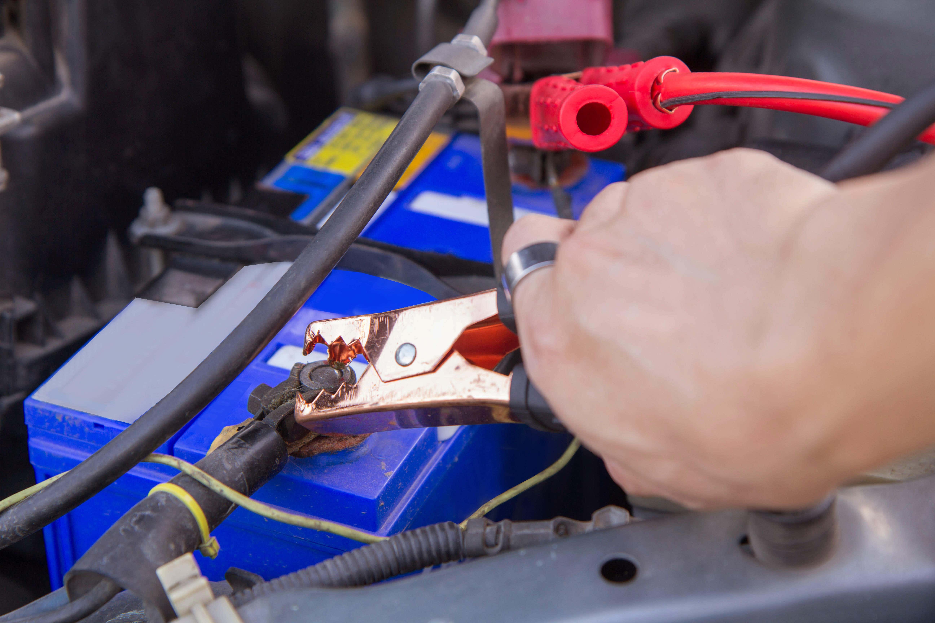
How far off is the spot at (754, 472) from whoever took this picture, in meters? It's 0.257 meters away.
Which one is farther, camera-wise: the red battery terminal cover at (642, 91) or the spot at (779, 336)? The red battery terminal cover at (642, 91) is the farther one.
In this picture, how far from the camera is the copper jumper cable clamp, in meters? Roughly 0.363 meters.
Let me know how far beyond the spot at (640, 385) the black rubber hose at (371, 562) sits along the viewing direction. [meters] By about 0.082 meters.
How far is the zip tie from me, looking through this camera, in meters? Looks like 0.338 meters.
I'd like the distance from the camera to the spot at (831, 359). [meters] The camera is 0.245 meters from the spot at (831, 359).
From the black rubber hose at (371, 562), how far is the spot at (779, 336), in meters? Around 0.156 meters, point to point.
